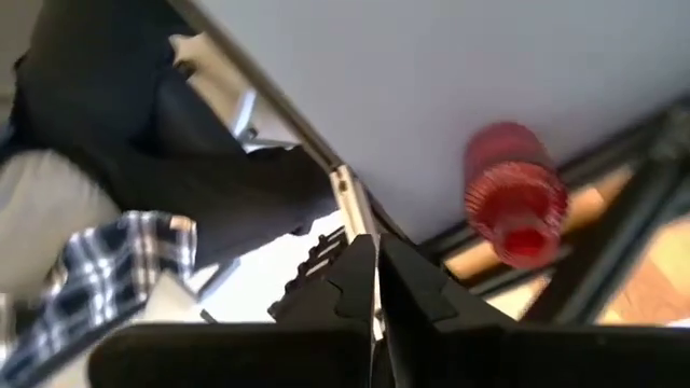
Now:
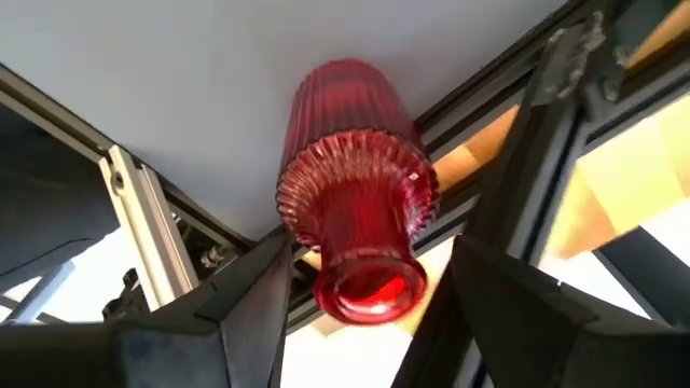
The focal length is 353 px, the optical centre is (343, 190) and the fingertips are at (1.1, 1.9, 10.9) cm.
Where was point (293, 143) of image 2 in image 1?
[475, 168]
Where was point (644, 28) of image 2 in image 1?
out of view
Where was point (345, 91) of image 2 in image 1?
[509, 139]
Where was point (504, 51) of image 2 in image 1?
[632, 123]
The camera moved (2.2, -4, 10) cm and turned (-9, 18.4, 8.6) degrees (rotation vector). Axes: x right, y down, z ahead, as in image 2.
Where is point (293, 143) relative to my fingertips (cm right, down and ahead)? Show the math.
Match in image 1: (475, 168)
Lens distortion: small
Corrected for the turn = (475, 168) rotated by (9, -18.4, -8.6) degrees = (349, 104)
Shift in x = 349 − 293 = 56 px
Pixels from centre = 349 − 343 = 6 px
Depth = (focal length × move right − pixels from centre × move ahead) / shift = (353 × 2.2 − 6 × 10) / 56 = (776.6 − 60) / 56 = 716.6 / 56 = 12.8 cm
Right of the camera = (x − centre x) × depth / focal length = (293 − 343) × 12.8 / 353 = -1.8 cm
Down from the camera = (y − centre y) × depth / focal length = (143 − 190) × 12.8 / 353 = -1.7 cm
From the fingertips = (right, down, depth) − fingertips = (-1.8, -1.7, 12.8) − (1.1, 1.9, 10.9) = (-2.9, -3.6, 1.9) cm
Is that point where the fingertips would close? no
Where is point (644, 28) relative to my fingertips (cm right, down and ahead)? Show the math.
Match in image 1: out of view, so can't triangulate
Depth by eye ≈ 14.5 cm
Right of the camera = (x − centre x) × depth / focal length = (644 − 343) × 14.5 / 353 = 12.4 cm
Down from the camera = (y − centre y) × depth / focal length = (28 − 190) × 14.5 / 353 = -6.7 cm
From the fingertips = (right, down, depth) − fingertips = (12.4, -6.7, 14.5) − (1.1, 1.9, 10.9) = (11.3, -8.6, 3.6) cm
Is that point where the fingertips would close? no
